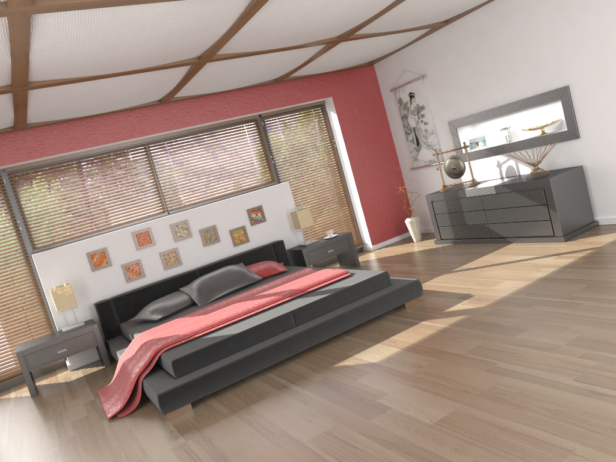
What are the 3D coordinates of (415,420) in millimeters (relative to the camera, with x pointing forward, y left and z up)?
(2503, -507, -891)

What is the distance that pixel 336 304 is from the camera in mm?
4089

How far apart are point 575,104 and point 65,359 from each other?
5667 mm

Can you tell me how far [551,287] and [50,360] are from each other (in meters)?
4.25

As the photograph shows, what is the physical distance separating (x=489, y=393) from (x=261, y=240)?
4.06 m

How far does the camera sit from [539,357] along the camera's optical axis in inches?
110

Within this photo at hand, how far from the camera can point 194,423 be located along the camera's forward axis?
3189 mm

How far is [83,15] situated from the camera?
2835 mm

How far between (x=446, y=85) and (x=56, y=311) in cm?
493

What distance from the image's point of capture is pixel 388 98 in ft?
23.8

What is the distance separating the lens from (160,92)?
5.07 meters

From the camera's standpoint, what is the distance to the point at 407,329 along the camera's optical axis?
3766 millimetres

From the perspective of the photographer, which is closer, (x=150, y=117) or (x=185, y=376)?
(x=185, y=376)

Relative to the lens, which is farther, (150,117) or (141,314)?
(150,117)

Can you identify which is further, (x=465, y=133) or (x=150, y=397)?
(x=465, y=133)

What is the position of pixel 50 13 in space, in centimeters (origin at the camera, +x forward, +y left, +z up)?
(273, 131, 111)

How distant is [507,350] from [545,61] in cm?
338

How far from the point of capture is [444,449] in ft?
7.27

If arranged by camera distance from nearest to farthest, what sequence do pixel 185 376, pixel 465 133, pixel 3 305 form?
pixel 185 376, pixel 3 305, pixel 465 133

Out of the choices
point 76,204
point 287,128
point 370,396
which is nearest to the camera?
point 370,396

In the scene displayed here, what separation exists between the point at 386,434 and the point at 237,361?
4.49ft

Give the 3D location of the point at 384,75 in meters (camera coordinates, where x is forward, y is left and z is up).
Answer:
(7.17, -1.03, 2.09)

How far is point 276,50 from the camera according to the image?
4.76 meters
